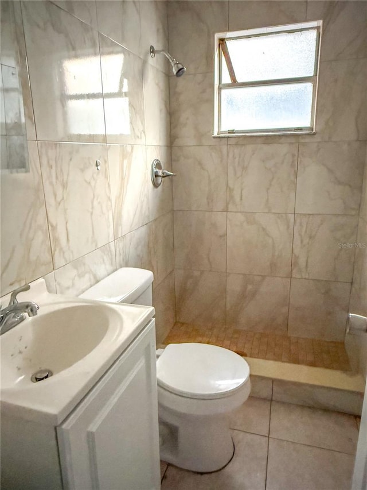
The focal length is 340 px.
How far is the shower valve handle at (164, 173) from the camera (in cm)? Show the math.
Endpoints: (155, 159), (168, 177)
Actual span ≈ 14.2 cm
Span in the image = √((168 - 155)² + (177 - 159)²) = 22 px
Distance = focal length × actual span / span in the image = 340 × 14.2 / 22 = 219.5 cm
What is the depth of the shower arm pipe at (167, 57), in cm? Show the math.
Endpoints: (154, 50), (178, 62)
Actual span ≈ 15.3 cm
Span in the image = √((178 - 154)² + (62 - 50)²) = 27 px
Distance = focal length × actual span / span in the image = 340 × 15.3 / 27 = 192.7 cm
